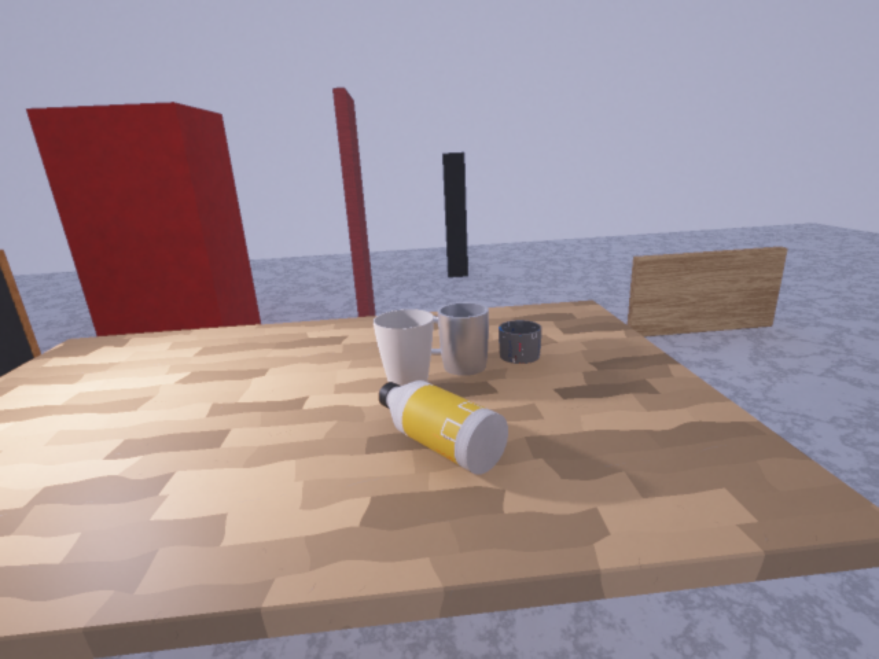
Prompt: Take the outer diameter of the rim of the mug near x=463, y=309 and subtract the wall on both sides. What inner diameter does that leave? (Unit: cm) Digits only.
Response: 6

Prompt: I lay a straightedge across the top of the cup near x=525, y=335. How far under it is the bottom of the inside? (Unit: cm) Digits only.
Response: 4

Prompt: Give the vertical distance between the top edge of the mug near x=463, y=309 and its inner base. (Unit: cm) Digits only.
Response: 8

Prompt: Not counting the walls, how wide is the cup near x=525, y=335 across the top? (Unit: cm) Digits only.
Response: 6

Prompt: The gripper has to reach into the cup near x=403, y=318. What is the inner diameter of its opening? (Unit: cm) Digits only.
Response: 7

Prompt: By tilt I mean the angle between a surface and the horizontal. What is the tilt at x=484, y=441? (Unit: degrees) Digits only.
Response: 90

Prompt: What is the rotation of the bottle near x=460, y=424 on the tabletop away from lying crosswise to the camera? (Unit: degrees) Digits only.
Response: 46

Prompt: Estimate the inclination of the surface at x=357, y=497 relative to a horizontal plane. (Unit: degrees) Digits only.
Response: 0

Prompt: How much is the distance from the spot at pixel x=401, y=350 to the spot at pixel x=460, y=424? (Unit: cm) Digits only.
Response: 16

